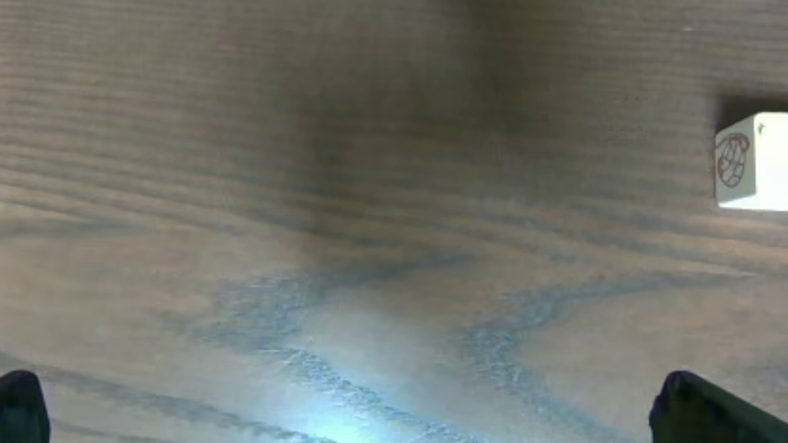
(1) Along the line the hand is pointing, how far ahead of the fingertips does the plain cube located at 781,151 lie, in centimetres? Digits only.
Solution: 12.2
(2) Which way to the plain cube located at 781,151 from the tool tip, left or right?
Solution: right
